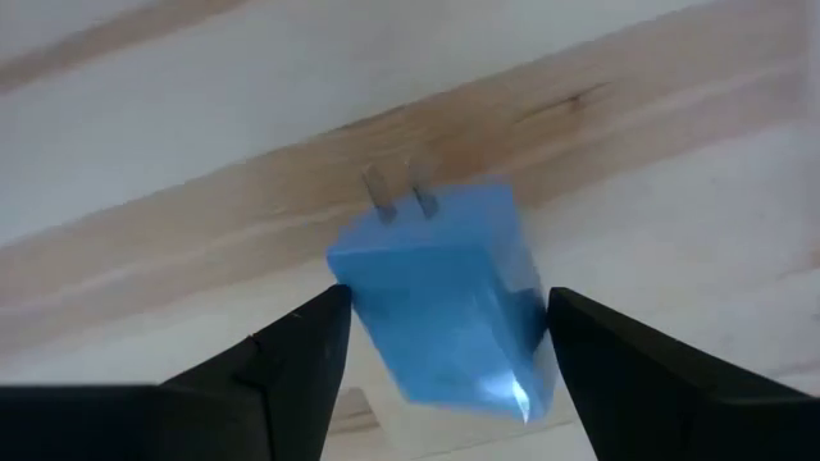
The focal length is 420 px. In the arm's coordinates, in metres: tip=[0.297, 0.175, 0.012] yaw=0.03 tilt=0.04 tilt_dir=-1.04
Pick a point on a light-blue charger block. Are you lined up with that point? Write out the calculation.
Light-blue charger block: at (440, 274)
Where the gripper would land: (450, 304)
Gap right in the picture ≈ -0.004 m
Gap up in the picture ≈ 0.013 m
Picture right, in the arm's axes = (cos(yaw), sin(yaw)) = (cos(0.03), sin(0.03)) = (1.000, 0.030)
Picture up, in the arm's axes = (-sin(yaw), cos(yaw)) = (-0.030, 1.000)
Move = gap right · picture right + gap up · picture up = -0.004 · (1.000, 0.030) + 0.013 · (-0.030, 1.000) = (-0.004, 0.013) m
Target = tip + move = (0.297, 0.175) + (-0.004, 0.013) = (0.293, 0.188) m
Distance to move = √((-0.004)² + 0.013²) = 0.014 m
Lined up (within 0.02 m)? 0.014 < 0.02, so yes
